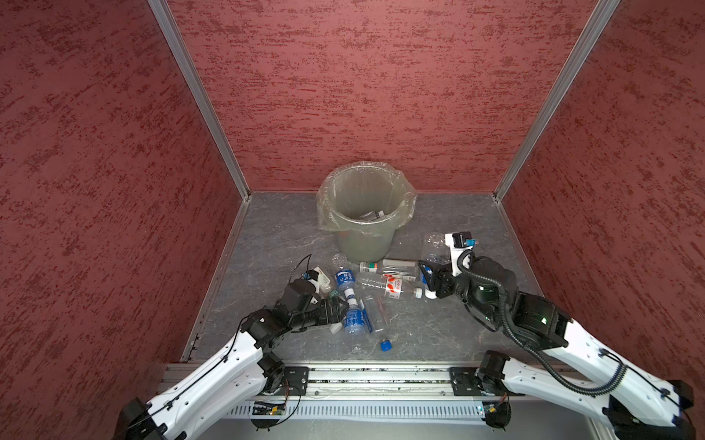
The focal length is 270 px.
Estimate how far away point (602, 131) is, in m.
0.736
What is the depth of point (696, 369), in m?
0.536
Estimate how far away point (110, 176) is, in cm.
59.8
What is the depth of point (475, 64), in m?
0.827
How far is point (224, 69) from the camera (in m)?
0.853
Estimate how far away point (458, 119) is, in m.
0.976
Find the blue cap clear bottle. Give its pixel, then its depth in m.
(375, 308), 0.867 m
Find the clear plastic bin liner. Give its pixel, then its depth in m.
(355, 198), 1.023 m
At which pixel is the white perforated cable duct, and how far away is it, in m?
(281, 408), 0.725 m
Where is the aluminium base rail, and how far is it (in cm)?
(410, 382), 77.0 cm
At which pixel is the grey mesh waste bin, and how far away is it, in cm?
(365, 203), 100.8 cm
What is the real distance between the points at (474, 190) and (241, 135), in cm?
104.7
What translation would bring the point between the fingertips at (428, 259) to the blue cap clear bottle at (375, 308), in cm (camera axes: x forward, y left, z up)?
20.2, 12.3, -19.4
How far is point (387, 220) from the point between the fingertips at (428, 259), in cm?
17.4
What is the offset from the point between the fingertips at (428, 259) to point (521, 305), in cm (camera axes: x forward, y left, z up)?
-18.2, -12.4, -5.6
